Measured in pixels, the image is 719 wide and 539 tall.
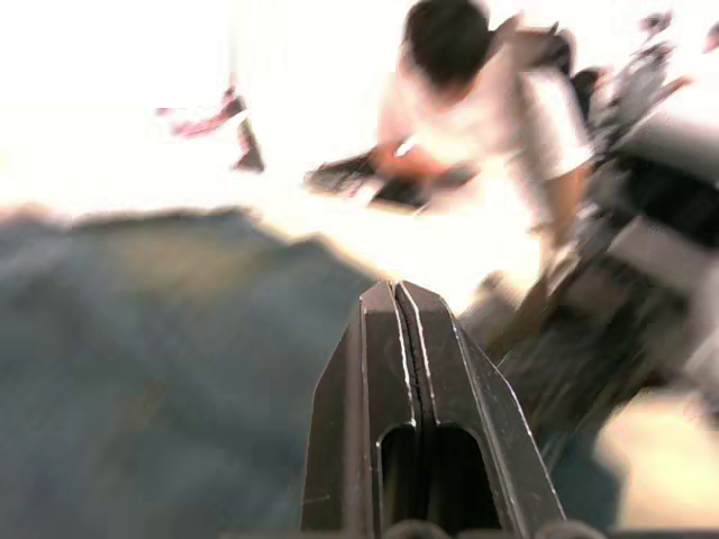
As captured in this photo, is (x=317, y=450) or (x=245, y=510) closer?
(x=317, y=450)

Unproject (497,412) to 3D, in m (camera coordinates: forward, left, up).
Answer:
(0.063, -0.019, -0.020)

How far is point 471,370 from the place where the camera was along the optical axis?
0.07 m

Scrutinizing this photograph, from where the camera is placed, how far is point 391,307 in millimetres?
77

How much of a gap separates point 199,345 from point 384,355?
229 mm

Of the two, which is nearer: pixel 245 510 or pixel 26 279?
pixel 245 510

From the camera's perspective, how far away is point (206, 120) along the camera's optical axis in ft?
3.10

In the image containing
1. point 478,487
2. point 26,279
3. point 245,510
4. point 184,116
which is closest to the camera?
point 478,487

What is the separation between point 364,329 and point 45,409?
0.21 meters

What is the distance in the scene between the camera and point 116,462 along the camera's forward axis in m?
0.19

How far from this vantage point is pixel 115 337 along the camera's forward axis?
10.05 inches

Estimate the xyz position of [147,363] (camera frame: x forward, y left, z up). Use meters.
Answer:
(0.244, 0.118, -0.052)

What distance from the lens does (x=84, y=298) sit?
0.28 meters

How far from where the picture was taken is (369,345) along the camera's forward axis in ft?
0.23

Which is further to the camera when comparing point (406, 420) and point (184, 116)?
point (184, 116)

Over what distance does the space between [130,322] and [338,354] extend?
247 millimetres

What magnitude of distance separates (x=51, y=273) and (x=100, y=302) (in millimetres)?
45

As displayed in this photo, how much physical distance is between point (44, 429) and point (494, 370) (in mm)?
217

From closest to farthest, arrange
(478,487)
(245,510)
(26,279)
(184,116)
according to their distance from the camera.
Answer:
(478,487)
(245,510)
(26,279)
(184,116)

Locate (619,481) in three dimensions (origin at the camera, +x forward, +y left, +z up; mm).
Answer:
(200, -119, -97)

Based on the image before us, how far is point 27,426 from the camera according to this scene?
20.0 centimetres

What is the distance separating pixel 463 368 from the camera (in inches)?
2.61
